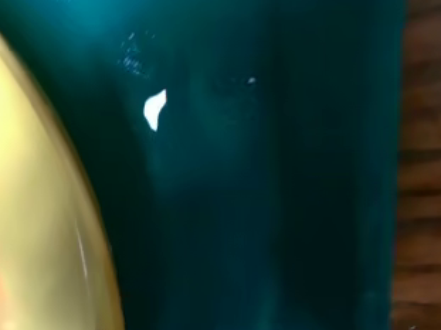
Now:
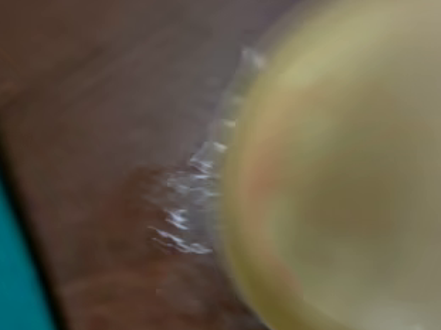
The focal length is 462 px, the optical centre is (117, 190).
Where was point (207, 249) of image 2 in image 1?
out of view
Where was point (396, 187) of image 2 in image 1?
out of view
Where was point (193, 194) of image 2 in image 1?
out of view
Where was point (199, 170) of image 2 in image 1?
out of view
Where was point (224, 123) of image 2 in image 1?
out of view
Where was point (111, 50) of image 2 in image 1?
out of view
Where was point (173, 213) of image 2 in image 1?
out of view
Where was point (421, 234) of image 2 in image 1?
out of view
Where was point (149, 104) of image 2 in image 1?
out of view
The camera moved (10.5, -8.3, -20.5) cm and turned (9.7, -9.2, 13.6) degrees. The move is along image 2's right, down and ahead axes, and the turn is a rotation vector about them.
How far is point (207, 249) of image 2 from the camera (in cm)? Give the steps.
In image 1: out of view, so can't triangulate
Estimated depth ≈ 23.4 cm
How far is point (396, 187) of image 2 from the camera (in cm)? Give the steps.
In image 1: out of view, so can't triangulate
Estimated depth ≈ 19.7 cm
